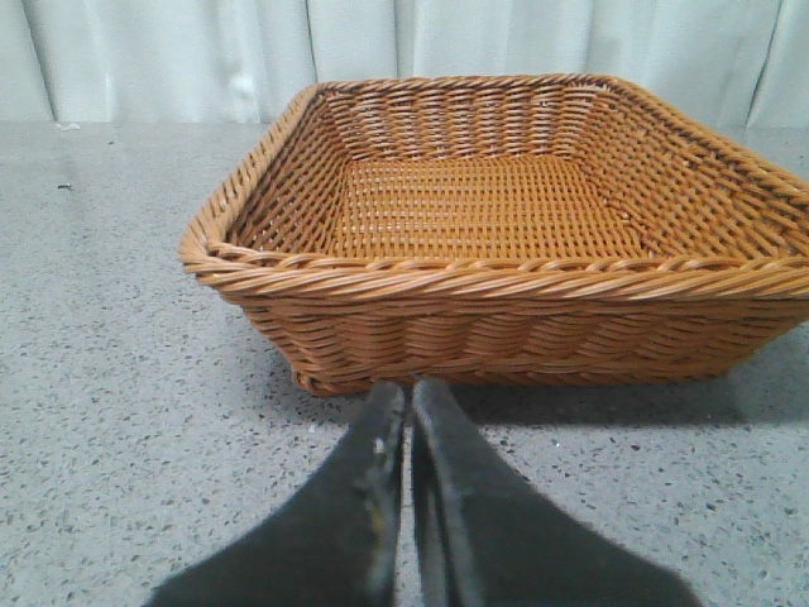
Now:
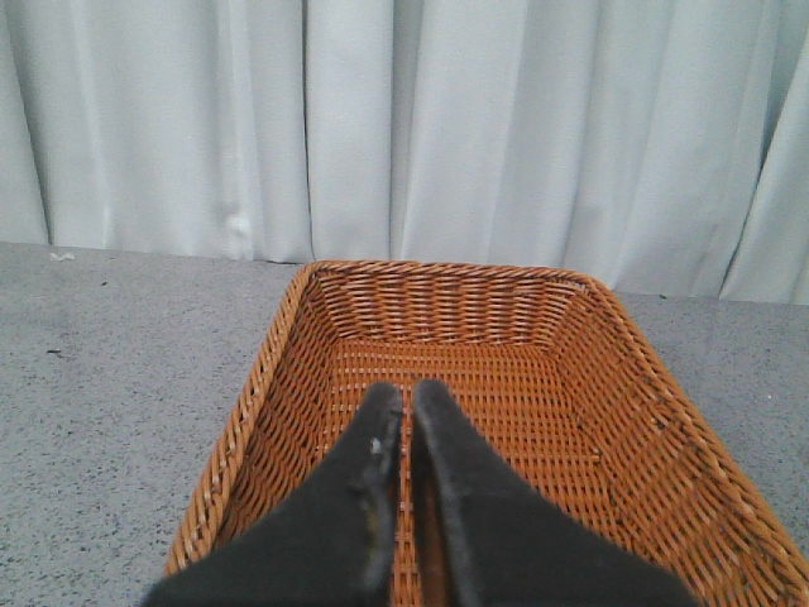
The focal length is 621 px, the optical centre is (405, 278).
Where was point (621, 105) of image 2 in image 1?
out of view
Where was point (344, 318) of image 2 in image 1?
[356, 139]
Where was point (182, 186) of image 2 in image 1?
[181, 44]
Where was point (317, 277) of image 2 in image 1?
[324, 97]
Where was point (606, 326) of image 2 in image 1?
[632, 111]
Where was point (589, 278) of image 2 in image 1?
[610, 76]
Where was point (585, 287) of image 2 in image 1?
[607, 85]
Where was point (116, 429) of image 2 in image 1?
[132, 233]
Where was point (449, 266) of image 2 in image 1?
[461, 78]
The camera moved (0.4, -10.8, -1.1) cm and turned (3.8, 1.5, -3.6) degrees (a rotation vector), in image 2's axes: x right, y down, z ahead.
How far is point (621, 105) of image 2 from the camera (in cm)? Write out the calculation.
Match in image 1: out of view, so can't triangulate
Estimated depth ≈ 60.3 cm
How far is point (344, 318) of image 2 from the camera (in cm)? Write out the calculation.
Match in image 1: (356, 139)
Lens distortion: small
With the camera's turn undone = (356, 139) rotated by (-3.8, -1.5, 3.6) degrees = (348, 178)
Disparity in y = 178 - 318 = -140 px
Pixels from centre = 178 - 278 = -100 px
Depth = (focal length · move down - pixels from centre · move ahead) / disparity = (621 · (-10.8) - (-100) · (-1.1)) / (-140) = (-6706.8 - 110) / (-140) = -6816.8 / (-140) = 48.7 cm
